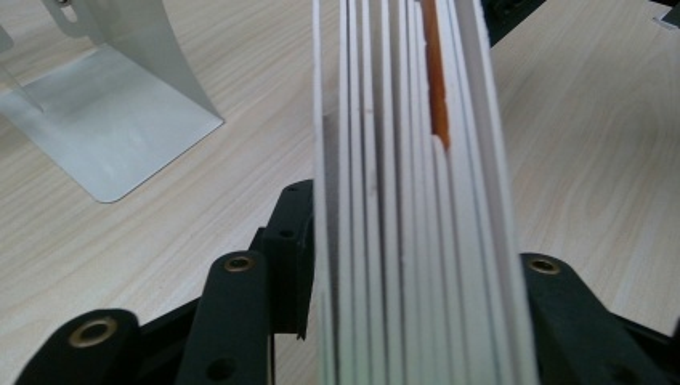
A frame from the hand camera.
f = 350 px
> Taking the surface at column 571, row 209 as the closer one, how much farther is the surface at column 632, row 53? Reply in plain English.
By about 3.4in.
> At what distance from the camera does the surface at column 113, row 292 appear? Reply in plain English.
The surface at column 113, row 292 sits about 6.3in away.
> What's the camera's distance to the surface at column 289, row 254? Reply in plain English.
Around 3.0in.
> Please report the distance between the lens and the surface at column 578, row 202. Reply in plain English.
Roughly 7.7in.
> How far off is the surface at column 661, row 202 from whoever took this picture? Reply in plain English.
Roughly 7.8in from the viewpoint.
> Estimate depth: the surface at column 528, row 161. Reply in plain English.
It's roughly 8.4in from the lens.
